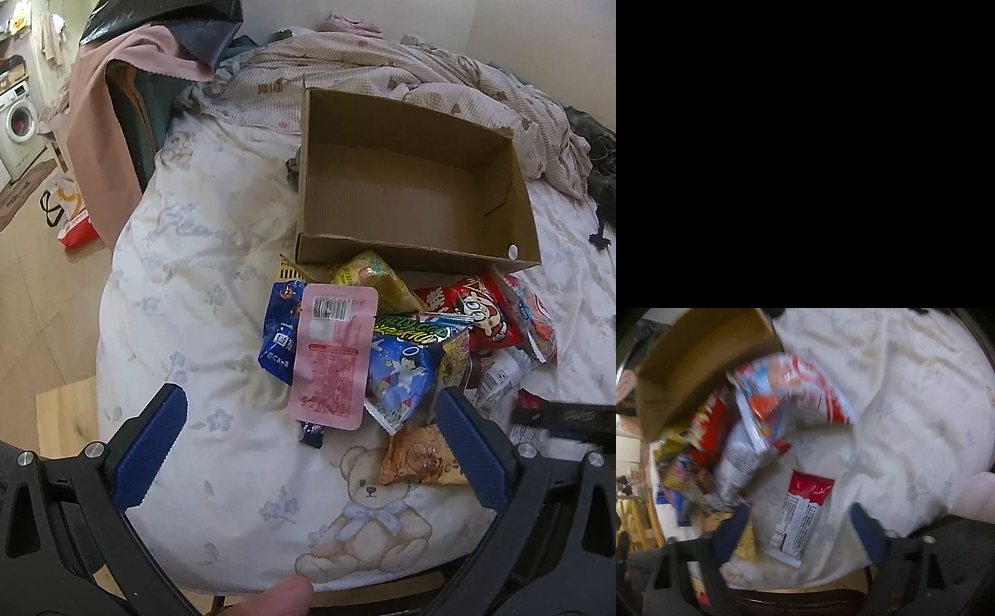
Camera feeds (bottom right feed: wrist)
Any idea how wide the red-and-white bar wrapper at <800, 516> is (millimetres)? 36 millimetres
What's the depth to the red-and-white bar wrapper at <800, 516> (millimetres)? 142 millimetres
